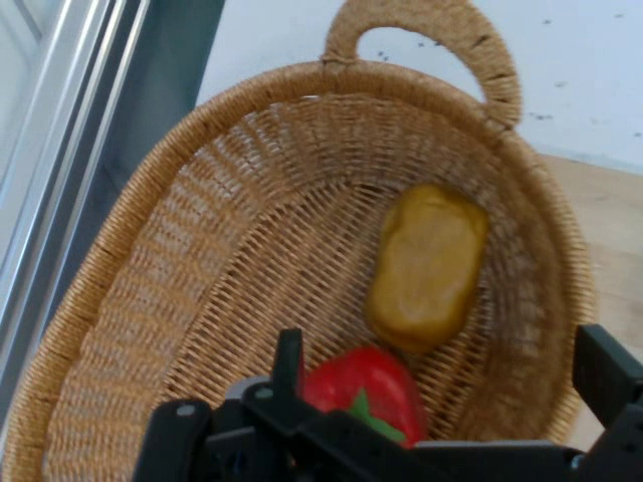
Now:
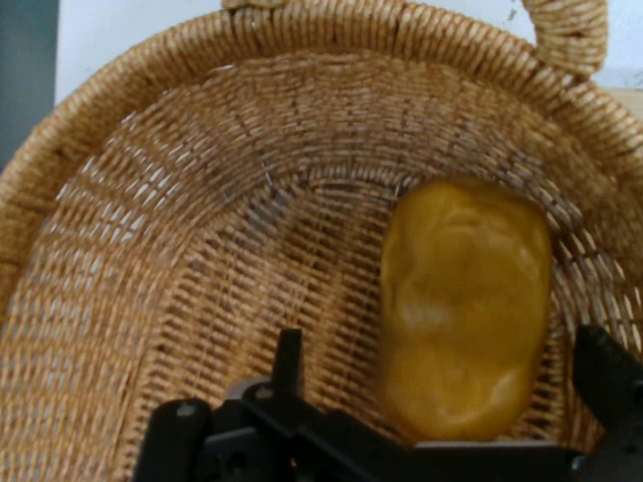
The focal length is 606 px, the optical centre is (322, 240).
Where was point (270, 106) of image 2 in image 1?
[336, 128]
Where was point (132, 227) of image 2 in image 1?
[231, 189]
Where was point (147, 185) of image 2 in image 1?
[247, 163]
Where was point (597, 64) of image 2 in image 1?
[516, 120]
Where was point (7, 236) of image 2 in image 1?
[163, 167]
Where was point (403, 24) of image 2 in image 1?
[418, 84]
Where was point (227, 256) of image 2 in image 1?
[288, 220]
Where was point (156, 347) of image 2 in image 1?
[228, 272]
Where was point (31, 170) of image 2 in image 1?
[188, 131]
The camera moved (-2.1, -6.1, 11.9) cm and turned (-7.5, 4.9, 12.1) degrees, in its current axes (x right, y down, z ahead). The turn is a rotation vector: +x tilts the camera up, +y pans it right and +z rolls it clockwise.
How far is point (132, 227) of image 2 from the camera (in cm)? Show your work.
In image 1: (231, 189)
Lens distortion: small
Corrected for the turn = (231, 189) rotated by (7.5, -4.9, -12.1) degrees = (158, 133)
Disparity in y = 133 − 227 = -94 px
Pixels from centre = 133 − 240 = -107 px
Depth = (focal length × move down − pixels from centre × move ahead) ÷ disparity = (606 × (-6.1) − (-107) × 11.9) ÷ (-94) = (-3696.6 − (-1273.3)) ÷ (-94) = -2423.3 ÷ (-94) = 25.8 cm
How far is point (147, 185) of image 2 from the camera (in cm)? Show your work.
In image 1: (247, 163)
Lens distortion: small
Corrected for the turn = (247, 163) rotated by (7.5, -4.9, -12.1) degrees = (168, 103)
Disparity in y = 103 − 185 = -82 px
Pixels from centre = 103 − 240 = -137 px
Depth = (focal length × move down − pixels from centre × move ahead) ÷ disparity = (606 × (-6.1) − (-137) × 11.9) ÷ (-82) = (-3696.6 − (-1630.3)) ÷ (-82) = -2066.3 ÷ (-82) = 25.2 cm
